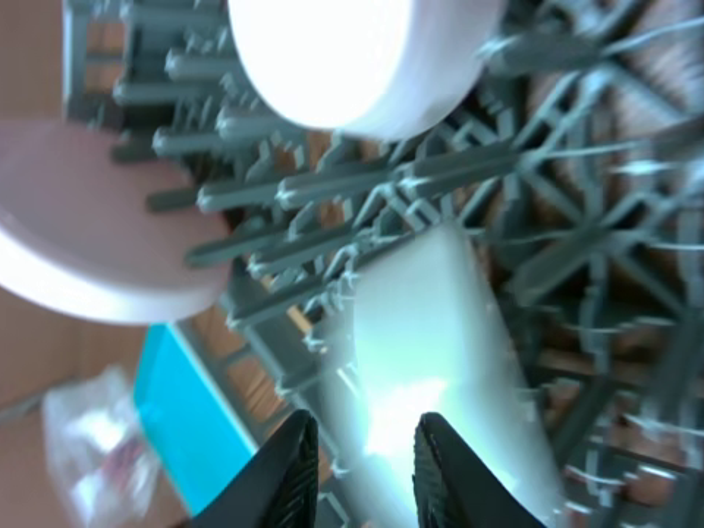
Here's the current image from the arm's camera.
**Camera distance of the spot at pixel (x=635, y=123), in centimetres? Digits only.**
18.1

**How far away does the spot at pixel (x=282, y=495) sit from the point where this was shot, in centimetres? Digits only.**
6.5

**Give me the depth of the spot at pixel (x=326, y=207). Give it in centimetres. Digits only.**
32.7

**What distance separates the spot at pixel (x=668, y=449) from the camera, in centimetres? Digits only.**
21.3

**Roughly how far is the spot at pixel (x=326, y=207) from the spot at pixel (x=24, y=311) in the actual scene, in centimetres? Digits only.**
69.8

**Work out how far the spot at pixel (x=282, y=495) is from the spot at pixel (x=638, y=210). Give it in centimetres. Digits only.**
18.5

